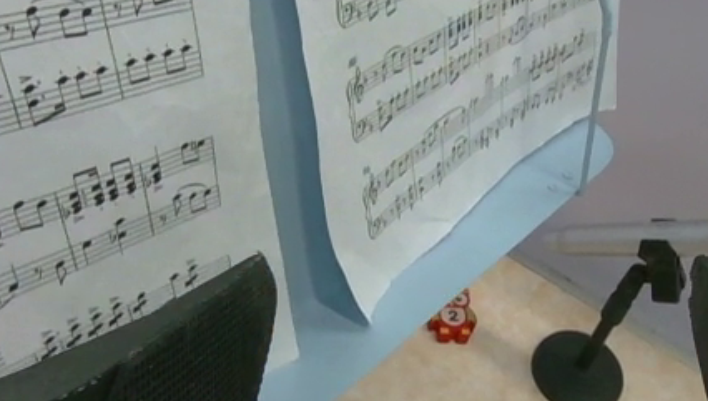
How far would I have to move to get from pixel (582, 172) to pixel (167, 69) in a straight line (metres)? ~0.219 metres
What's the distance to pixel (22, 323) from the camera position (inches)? Maybe 7.6 inches.
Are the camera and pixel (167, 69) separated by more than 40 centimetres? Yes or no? No.
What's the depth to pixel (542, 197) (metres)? Depth: 0.327 metres.
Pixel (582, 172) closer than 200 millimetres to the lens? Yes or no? No.
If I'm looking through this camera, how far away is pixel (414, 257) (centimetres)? The camera is 29.3 centimetres from pixel (414, 257).
